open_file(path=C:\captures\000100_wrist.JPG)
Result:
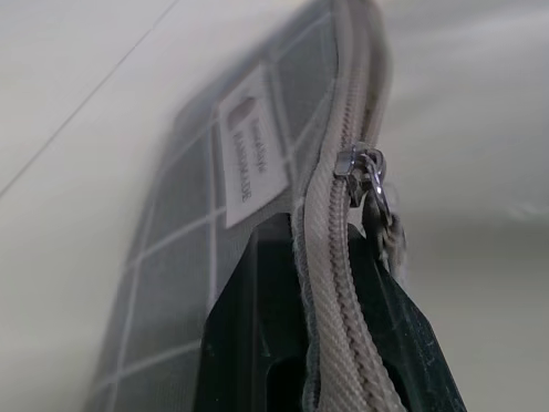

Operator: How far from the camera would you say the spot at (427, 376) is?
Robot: Close to 0.061 m.
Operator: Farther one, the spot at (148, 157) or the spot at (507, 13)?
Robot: The spot at (507, 13), I'd say.
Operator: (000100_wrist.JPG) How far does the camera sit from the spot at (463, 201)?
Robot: About 0.167 m from the camera.
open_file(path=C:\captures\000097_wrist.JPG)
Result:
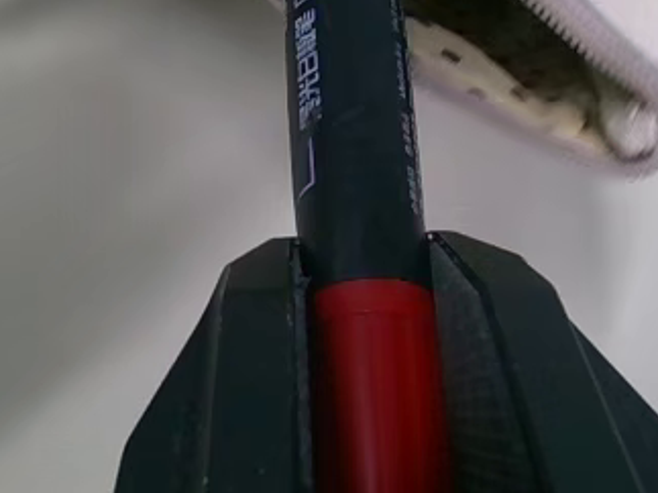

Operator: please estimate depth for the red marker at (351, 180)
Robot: Around 0.099 m.
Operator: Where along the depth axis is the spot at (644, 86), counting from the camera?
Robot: The camera is 0.130 m from the spot at (644, 86).
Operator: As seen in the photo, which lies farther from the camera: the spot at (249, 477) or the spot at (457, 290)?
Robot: Farther: the spot at (457, 290)
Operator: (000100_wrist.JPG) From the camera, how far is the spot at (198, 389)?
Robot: Roughly 0.063 m from the viewpoint.
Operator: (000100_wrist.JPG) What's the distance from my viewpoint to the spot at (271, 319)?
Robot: Maybe 0.066 m.
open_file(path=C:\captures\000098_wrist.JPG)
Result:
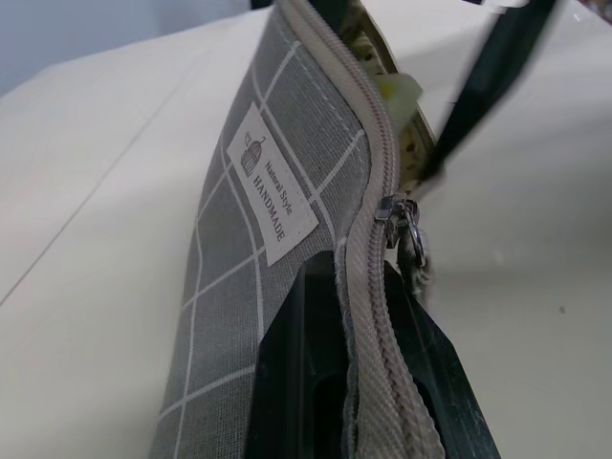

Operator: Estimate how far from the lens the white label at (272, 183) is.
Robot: 0.130 m or so.
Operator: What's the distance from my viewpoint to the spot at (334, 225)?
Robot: I'd estimate 0.099 m.
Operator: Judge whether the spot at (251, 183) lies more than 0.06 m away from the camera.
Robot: Yes
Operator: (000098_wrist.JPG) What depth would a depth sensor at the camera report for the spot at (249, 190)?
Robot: That's 0.144 m.
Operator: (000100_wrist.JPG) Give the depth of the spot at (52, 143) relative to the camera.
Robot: Its depth is about 0.263 m.
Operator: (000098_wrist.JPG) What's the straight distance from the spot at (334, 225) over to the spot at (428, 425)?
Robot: Roughly 0.054 m in a straight line.
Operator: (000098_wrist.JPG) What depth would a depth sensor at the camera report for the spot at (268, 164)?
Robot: Maybe 0.134 m.
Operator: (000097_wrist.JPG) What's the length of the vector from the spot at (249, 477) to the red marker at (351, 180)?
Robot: I get 0.047 m.
